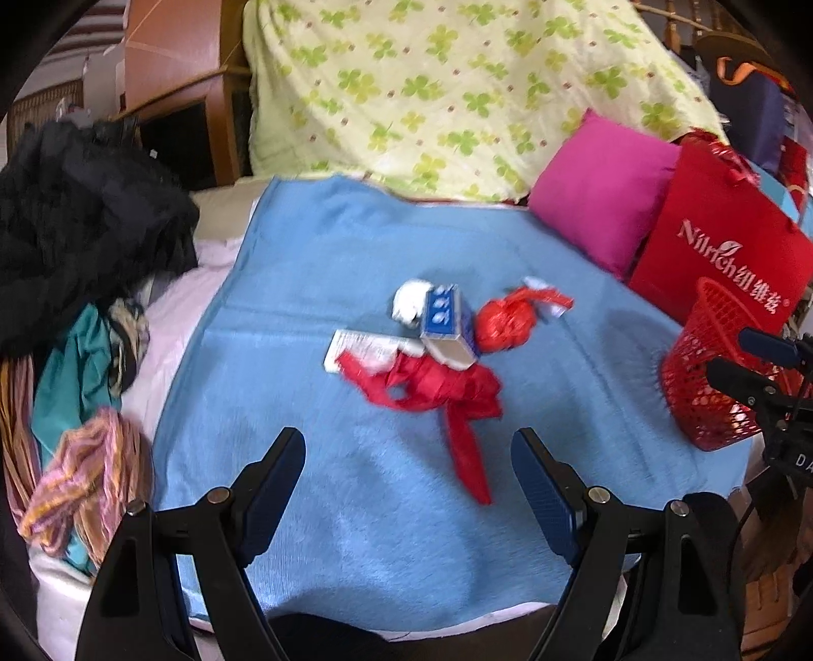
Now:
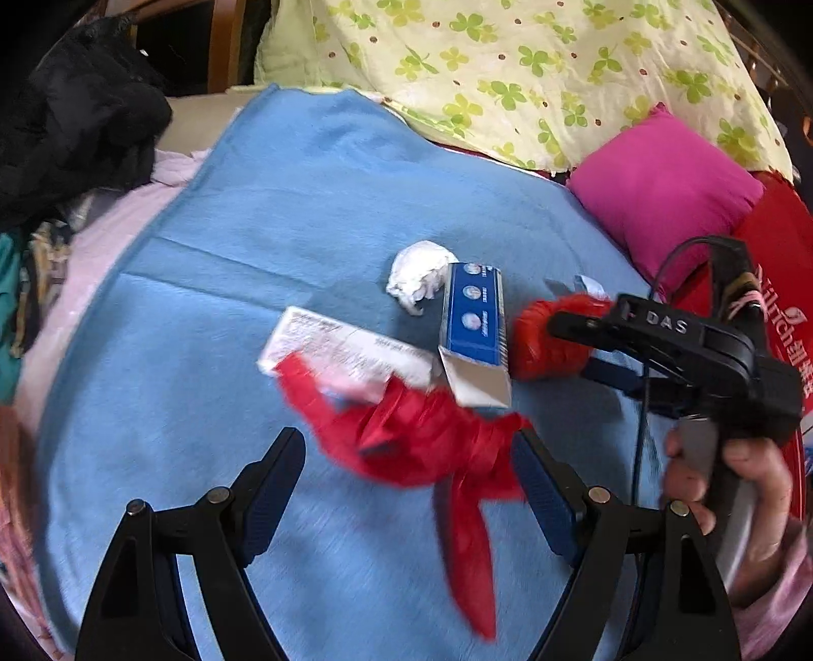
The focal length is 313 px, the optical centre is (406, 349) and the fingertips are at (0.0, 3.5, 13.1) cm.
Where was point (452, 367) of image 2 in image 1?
[432, 344]
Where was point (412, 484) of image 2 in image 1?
[422, 411]
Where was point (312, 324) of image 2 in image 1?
[352, 337]
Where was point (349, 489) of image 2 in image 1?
[385, 419]
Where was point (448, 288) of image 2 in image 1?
[425, 306]
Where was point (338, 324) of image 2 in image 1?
[366, 334]
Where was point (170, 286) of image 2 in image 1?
[247, 334]
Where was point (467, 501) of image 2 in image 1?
[458, 419]
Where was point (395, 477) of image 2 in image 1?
[411, 408]
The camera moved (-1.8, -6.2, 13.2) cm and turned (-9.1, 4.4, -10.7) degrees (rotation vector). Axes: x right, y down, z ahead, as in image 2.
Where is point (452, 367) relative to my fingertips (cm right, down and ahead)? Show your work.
Match in image 1: (432, 344)
Lens distortion: small
Corrected for the turn = (432, 344) rotated by (9.1, -4.4, 10.7) degrees = (413, 297)
Shift in y = 297 - 367 = -70 px
Pixels from centre = 297 - 349 = -52 px
Depth = (focal length × move down - pixels from centre × move ahead) / shift = (313 × (-6.2) - (-52) × 13.2) / (-70) = (-1940.6 - (-686.4)) / (-70) = -1254.2 / (-70) = 17.9 cm
Right of the camera = (x - centre x) × depth / focal length = (452 - 406) × 17.9 / 313 = 2.6 cm
Down from the camera = (y - centre y) × depth / focal length = (367 - 349) × 17.9 / 313 = 1.0 cm
Offset = (right, down, depth) - fingertips = (2.6, 1.0, 17.9) - (0.0, 3.5, 13.1) = (2.6, -2.5, 4.8) cm
If I closed now, would that point be between the fingertips? no
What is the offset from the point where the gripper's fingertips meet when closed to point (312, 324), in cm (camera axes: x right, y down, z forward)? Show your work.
Match in image 1: (352, 337)
Lens distortion: small
Corrected for the turn = (352, 337) rotated by (9.1, -4.4, 10.7) degrees = (334, 274)
Shift in y = 274 - 324 = -50 px
Pixels from centre = 274 - 349 = -75 px
Depth = (focal length × move down - pixels from centre × move ahead) / shift = (313 × (-6.2) - (-75) × 13.2) / (-50) = (-1940.6 - (-990)) / (-50) = -950.6 / (-50) = 19.0 cm
Right of the camera ≈ -5.9 cm
Down from the camera ≈ -1.5 cm
Offset = (right, down, depth) - fingertips = (-5.9, -1.5, 19.0) - (0.0, 3.5, 13.1) = (-5.9, -5.0, 5.9) cm
If I closed now, would that point be between the fingertips? no
